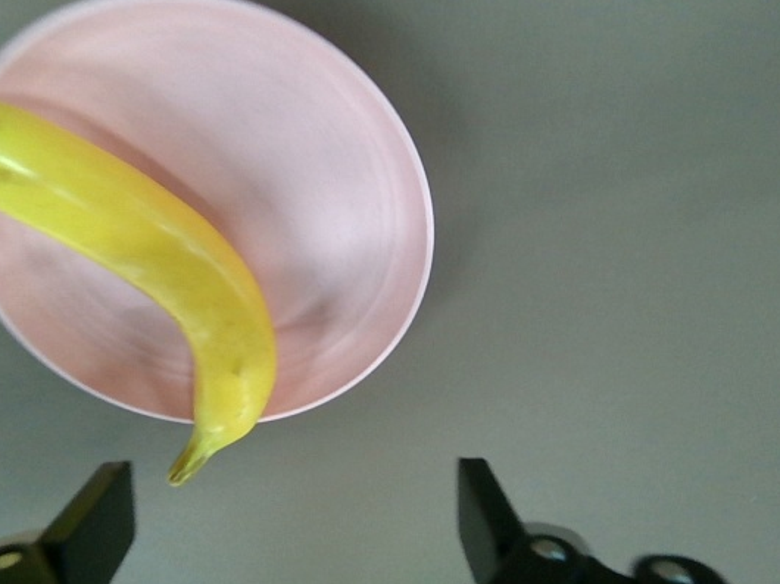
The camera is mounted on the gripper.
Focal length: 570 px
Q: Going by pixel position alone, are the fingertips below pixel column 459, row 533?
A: no
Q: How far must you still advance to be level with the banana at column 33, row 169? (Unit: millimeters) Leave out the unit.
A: 48
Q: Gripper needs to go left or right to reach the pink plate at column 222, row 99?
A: left
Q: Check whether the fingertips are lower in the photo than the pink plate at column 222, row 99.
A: yes
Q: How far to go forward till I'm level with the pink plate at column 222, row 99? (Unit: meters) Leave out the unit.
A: 0.079
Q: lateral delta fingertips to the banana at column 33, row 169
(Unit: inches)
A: left by 3.7
